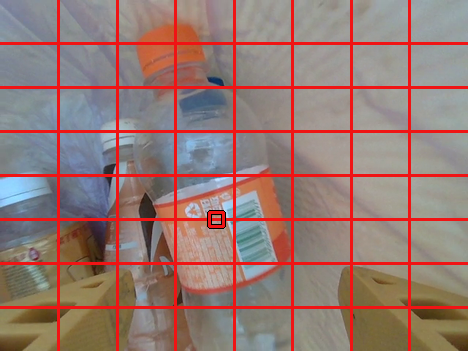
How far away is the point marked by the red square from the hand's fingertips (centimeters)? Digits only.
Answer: 2.8
